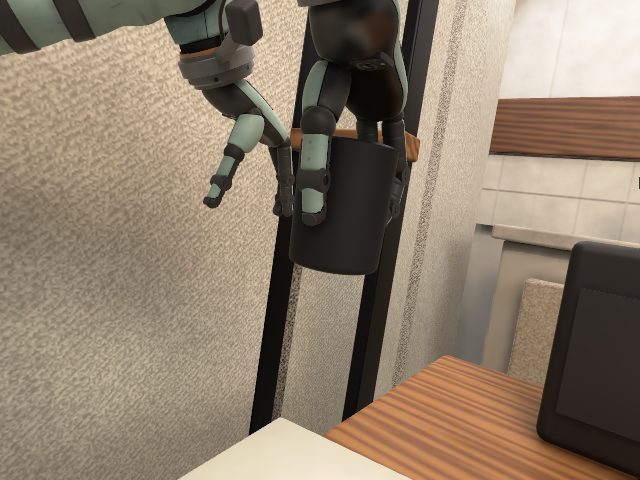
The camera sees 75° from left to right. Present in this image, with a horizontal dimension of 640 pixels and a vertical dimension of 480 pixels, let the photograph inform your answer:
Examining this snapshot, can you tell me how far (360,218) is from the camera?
0.762ft

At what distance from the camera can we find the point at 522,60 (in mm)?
2068

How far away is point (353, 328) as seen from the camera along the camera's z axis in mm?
1120

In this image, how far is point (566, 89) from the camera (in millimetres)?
1959

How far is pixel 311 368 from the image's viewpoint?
981 mm

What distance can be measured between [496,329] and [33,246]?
1.381m

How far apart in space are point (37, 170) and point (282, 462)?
1.293 ft

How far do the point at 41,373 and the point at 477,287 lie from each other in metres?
2.178

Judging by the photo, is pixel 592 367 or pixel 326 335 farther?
pixel 326 335

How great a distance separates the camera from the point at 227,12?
277 mm

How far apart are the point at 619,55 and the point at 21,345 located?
2.347m

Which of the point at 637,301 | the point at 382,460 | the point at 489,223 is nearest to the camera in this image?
the point at 382,460

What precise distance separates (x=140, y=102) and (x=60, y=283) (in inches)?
9.58

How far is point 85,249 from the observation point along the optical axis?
510 mm

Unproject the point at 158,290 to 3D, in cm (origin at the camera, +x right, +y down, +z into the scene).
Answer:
(-23.3, 7.3, 60.4)

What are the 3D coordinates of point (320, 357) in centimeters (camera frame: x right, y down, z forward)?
(0.1, 28.3, 100.6)

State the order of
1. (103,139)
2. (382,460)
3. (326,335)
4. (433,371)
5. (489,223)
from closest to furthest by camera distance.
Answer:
(382,460)
(103,139)
(433,371)
(326,335)
(489,223)

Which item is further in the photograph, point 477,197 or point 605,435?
point 477,197

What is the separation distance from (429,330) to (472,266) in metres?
0.820

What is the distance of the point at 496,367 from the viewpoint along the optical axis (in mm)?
1441

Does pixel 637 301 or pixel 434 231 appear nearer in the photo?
pixel 637 301

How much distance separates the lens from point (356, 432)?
1.354 feet

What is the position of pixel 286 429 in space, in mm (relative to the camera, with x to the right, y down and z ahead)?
(-30, 169, 373)
